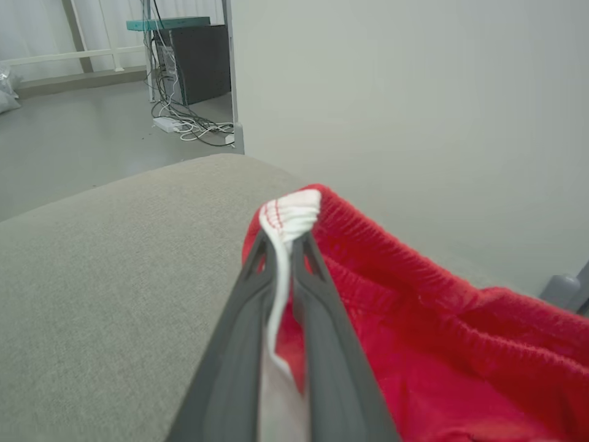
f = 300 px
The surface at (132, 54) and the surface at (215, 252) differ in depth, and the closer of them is the surface at (215, 252).
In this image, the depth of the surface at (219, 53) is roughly 1.98 m.
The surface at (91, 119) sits 1.78 m from the camera.
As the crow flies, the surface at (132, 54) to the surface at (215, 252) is 2.99 m.
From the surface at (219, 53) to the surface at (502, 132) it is 1.99 m.
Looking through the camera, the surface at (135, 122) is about 1.72 m away.
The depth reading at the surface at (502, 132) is 0.48 m.
